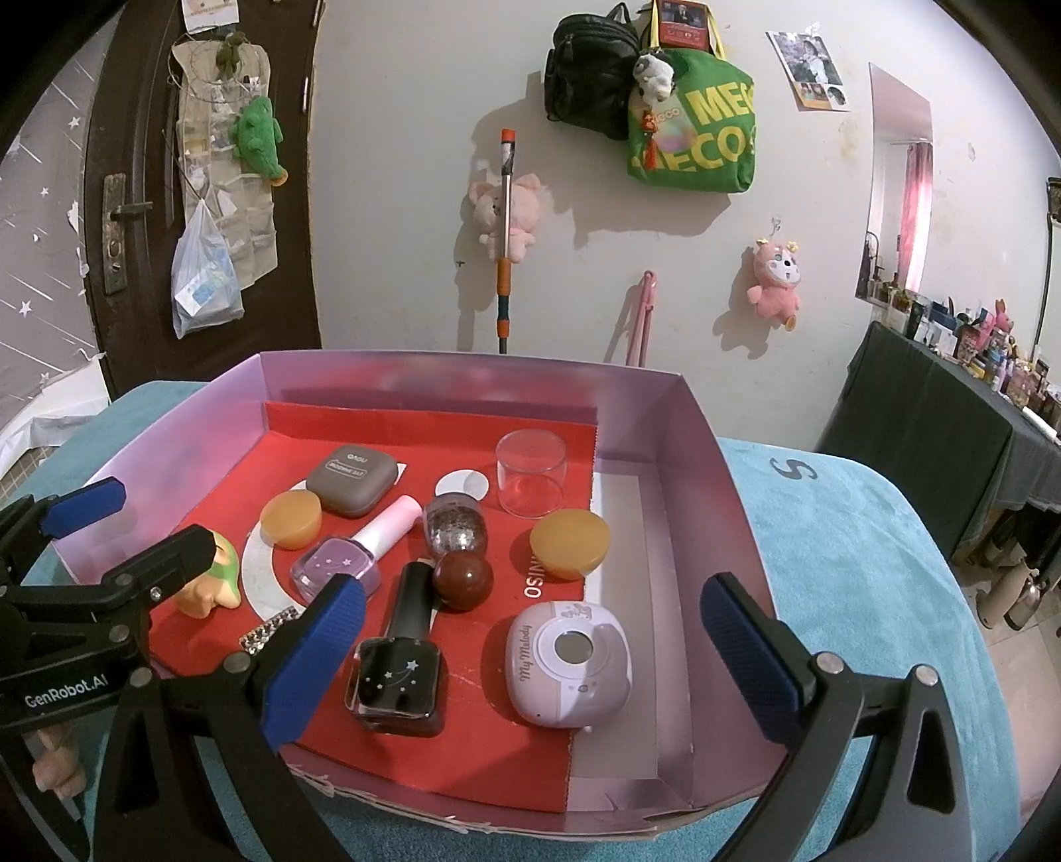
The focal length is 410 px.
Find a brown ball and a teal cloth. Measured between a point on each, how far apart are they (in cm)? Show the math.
Brown ball: at (462, 577), depth ≈ 16.3 cm
Teal cloth: at (862, 563), depth ≈ 19.0 cm
Offset across the image ≈ 24.1 cm
Depth offset = 19.0 − 16.3 = 2.7 cm
Total distance = √(offset across the image² + depth offset²) = √(24.1² + 2.7²) = 24.3 cm
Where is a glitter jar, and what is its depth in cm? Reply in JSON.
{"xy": [455, 523], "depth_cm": 18.3}
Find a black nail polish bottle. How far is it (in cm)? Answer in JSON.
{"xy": [397, 656], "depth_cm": 12.9}
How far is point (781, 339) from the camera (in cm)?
103.1
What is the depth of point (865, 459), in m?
0.937
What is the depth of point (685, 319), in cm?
106.4
